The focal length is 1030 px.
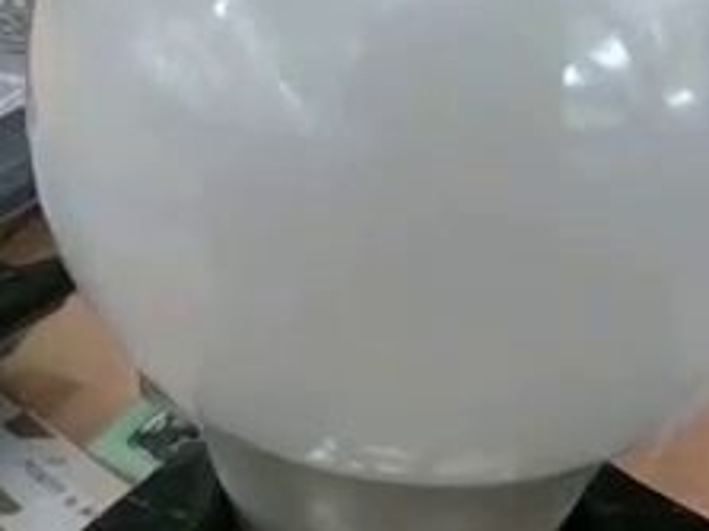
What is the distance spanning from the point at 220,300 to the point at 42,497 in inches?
6.71

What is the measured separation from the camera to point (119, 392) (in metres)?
0.252

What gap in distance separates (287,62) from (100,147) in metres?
0.013

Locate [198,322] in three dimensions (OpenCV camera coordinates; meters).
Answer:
(-0.009, 0.003, 0.060)

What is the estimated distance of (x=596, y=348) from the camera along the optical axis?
0.057 metres

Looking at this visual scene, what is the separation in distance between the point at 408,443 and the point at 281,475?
0.44 inches

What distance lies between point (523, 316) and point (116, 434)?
19.0 centimetres

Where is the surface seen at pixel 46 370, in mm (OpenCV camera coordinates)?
(-79, 27, 257)

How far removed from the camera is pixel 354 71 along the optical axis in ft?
0.175

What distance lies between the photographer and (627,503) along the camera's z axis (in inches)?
3.45

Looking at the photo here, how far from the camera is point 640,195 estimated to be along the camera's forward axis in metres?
0.055

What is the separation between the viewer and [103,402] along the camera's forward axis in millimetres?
248

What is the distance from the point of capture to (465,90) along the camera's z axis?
0.173ft

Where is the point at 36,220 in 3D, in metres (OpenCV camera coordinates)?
(-0.101, -0.014, 0.318)

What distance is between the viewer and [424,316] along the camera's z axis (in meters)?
0.056

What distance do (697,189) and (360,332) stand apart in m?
0.019

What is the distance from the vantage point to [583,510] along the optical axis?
88 mm
